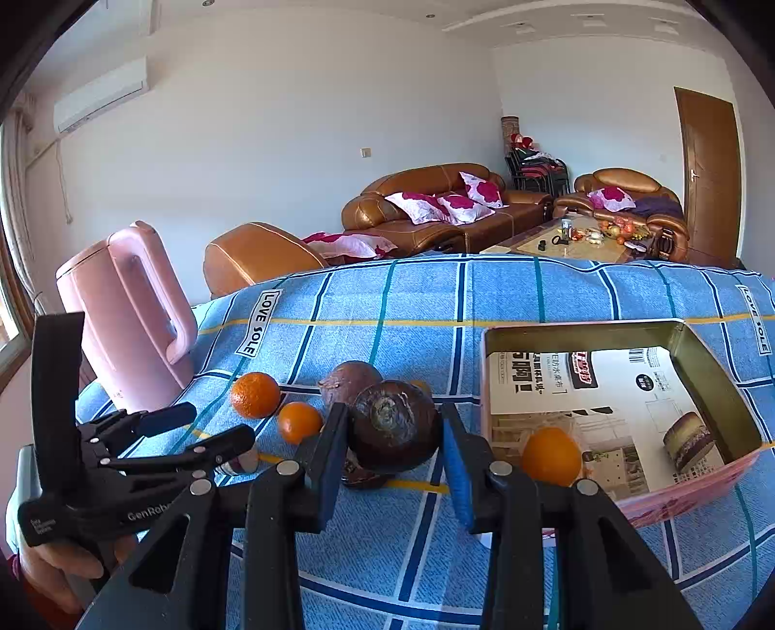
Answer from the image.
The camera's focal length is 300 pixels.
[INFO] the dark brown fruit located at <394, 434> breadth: 3.5 cm.
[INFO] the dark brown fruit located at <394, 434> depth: 10.5 cm.
